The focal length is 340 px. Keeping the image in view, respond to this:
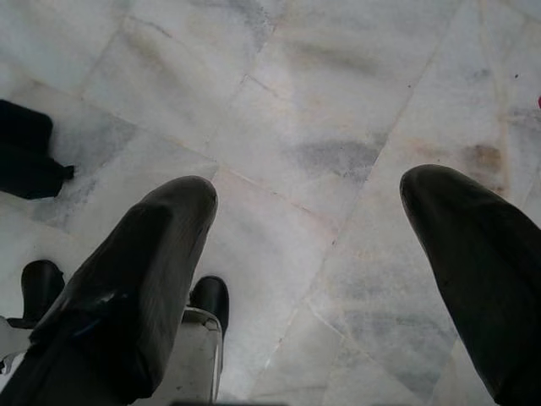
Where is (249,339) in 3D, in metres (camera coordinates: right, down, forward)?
(-0.039, 0.265, 0.647)

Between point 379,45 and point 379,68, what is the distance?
0.174ft

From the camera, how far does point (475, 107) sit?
2.412 ft

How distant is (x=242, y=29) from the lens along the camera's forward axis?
2.315 ft

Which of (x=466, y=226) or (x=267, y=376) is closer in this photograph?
(x=466, y=226)

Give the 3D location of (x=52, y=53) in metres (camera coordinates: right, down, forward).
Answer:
(-0.434, -0.292, 0.673)

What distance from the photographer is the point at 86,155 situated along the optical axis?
66.2 cm

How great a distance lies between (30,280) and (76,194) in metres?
0.171

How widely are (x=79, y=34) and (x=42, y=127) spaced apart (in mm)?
205

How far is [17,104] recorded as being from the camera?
2.165ft

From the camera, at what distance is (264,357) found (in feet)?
2.116

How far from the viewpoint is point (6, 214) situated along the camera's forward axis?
0.640 m

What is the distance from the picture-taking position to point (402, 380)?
2.160 feet

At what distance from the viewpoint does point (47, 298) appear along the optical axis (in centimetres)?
58.9

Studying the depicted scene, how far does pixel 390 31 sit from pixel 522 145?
37.9 centimetres

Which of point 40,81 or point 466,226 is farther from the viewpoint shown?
point 40,81

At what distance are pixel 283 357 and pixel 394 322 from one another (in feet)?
0.749

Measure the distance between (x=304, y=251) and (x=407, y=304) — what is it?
0.230 metres

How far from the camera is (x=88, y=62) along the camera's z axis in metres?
0.678

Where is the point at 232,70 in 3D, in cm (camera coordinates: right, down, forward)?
(-7.9, -26.6, 69.7)
